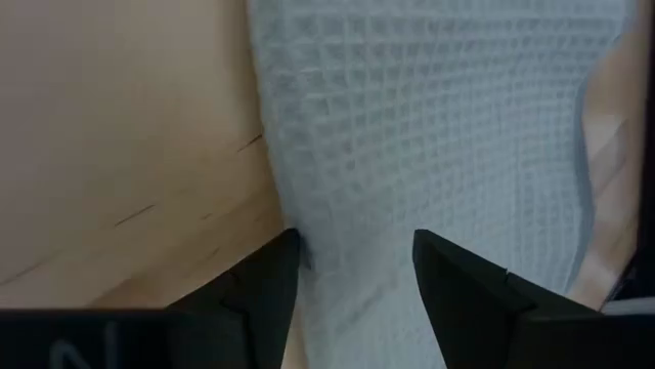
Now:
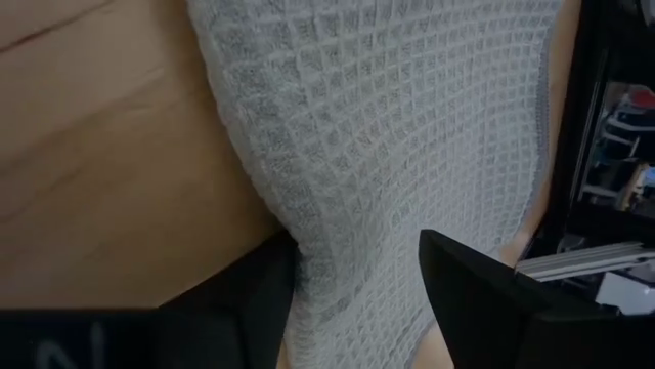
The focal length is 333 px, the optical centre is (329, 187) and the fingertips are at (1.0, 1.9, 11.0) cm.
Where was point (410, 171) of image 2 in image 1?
[434, 211]
